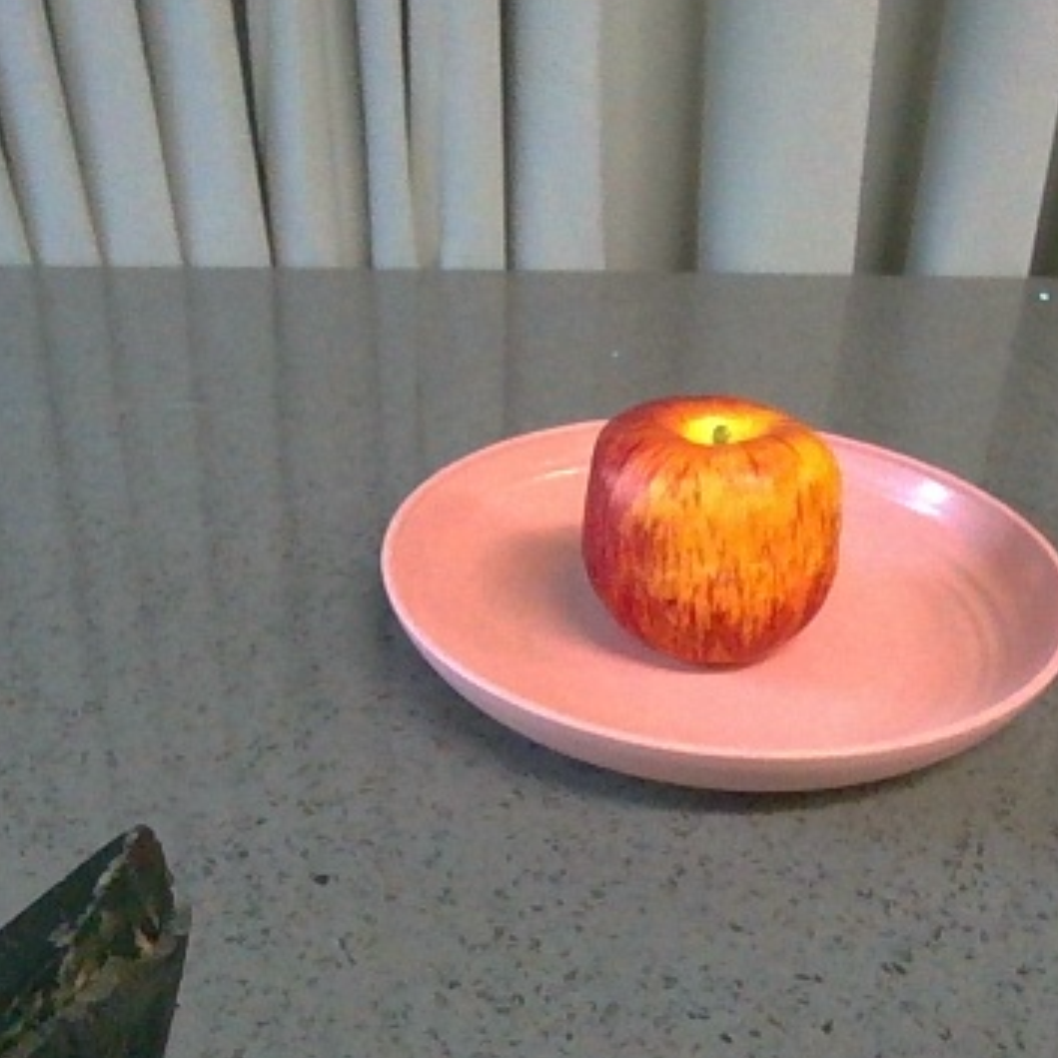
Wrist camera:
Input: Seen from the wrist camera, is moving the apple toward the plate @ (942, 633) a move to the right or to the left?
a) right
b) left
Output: a
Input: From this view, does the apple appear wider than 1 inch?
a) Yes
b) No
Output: a
